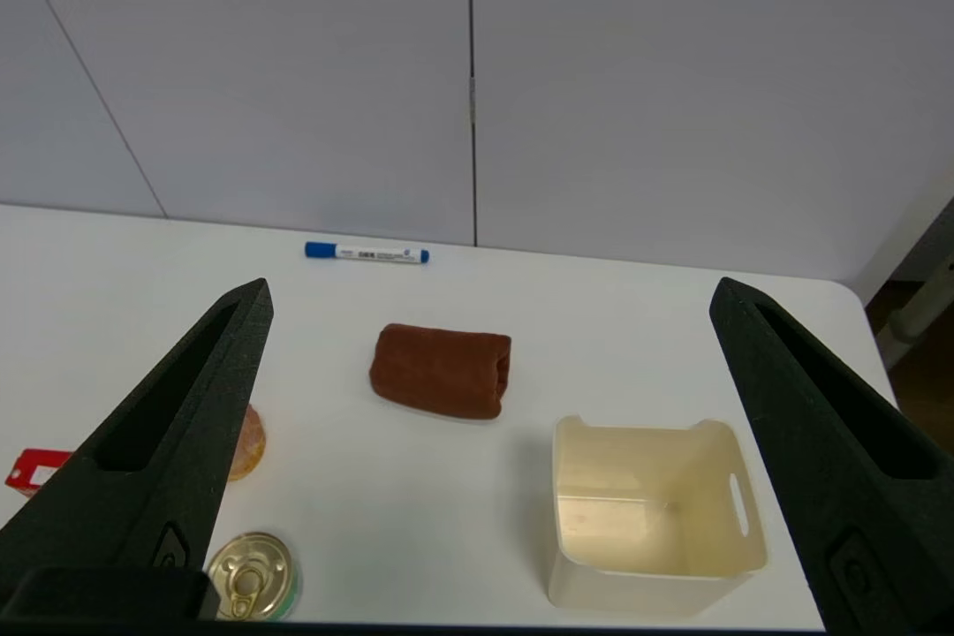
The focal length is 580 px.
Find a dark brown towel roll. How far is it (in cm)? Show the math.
Position in the image: (441, 369)
Edges: (434, 412), (443, 329)
Apparent span = √((443 − 434)² + (412 − 329)²) = 83 px
Physical span ≈ 7.4 cm
Depth = focal length × physical span ÷ apparent span = 580 × 7.4 ÷ 83 = 51.7 cm
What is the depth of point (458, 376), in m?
0.495
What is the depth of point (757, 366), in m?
0.100
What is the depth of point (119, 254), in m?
0.695
